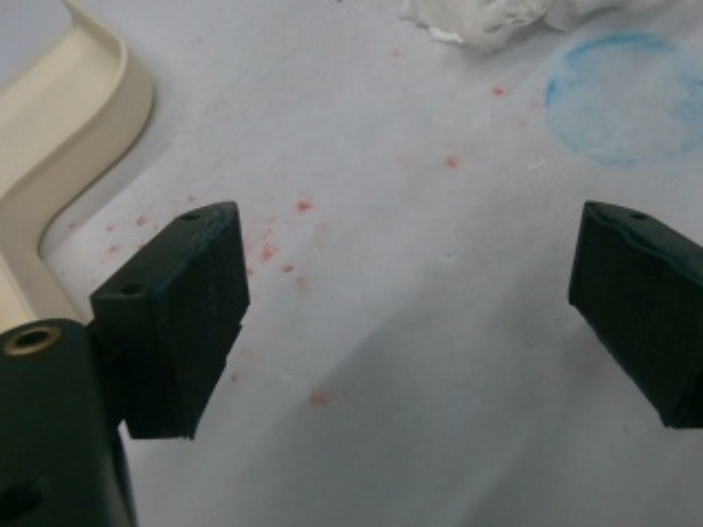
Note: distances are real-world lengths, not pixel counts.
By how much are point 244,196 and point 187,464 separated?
0.261 feet

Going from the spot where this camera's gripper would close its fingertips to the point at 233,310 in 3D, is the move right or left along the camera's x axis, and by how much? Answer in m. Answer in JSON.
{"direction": "left", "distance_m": 0.037}

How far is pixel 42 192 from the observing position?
0.166m

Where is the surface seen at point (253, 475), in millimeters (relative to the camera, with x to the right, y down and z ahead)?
(-23, 50, 114)

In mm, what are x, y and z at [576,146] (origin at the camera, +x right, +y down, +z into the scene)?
(62, -32, 126)

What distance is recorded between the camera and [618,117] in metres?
0.126

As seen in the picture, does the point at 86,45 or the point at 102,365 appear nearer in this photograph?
the point at 102,365

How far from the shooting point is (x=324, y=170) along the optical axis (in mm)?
150

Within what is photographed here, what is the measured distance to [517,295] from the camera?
0.113m

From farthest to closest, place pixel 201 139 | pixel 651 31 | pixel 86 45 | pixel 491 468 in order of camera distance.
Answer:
pixel 86 45 → pixel 201 139 → pixel 651 31 → pixel 491 468

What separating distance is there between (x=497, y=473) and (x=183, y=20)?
21.8 centimetres

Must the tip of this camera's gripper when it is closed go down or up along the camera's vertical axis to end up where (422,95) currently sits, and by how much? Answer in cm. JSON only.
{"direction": "up", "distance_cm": 5.0}

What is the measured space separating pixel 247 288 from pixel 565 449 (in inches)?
3.03

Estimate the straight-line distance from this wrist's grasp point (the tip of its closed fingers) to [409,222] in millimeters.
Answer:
26

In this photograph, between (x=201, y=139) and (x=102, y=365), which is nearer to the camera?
(x=102, y=365)

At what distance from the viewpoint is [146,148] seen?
0.181m

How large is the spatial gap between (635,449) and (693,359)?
1.40 inches

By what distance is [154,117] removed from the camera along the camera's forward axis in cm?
18.8

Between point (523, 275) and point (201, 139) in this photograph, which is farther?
point (201, 139)

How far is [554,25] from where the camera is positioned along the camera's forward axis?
141 mm

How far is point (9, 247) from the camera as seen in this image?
0.502ft

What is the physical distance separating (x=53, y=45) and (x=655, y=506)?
282 millimetres

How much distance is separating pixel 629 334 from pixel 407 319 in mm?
52

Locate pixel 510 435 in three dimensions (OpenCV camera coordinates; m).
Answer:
(0.034, 0.037, 0.100)

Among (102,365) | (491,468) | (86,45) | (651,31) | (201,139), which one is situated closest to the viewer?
(102,365)

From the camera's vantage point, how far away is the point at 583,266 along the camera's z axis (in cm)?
9.3

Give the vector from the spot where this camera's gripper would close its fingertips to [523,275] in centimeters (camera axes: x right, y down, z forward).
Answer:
(3.0, 0.8, 0.8)
